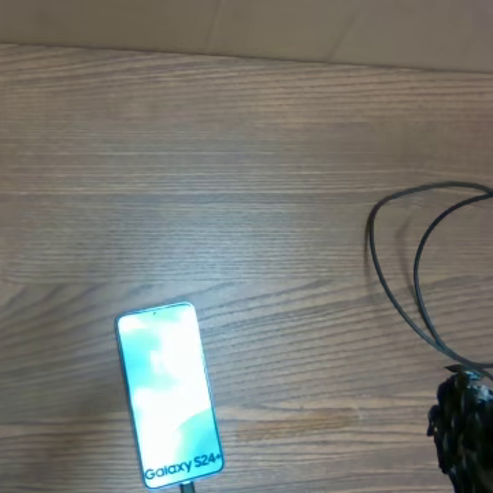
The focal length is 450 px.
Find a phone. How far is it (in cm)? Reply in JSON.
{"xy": [159, 333], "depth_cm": 42.2}
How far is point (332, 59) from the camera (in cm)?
52.2
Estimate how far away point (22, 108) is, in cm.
45.3
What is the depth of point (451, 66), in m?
0.543
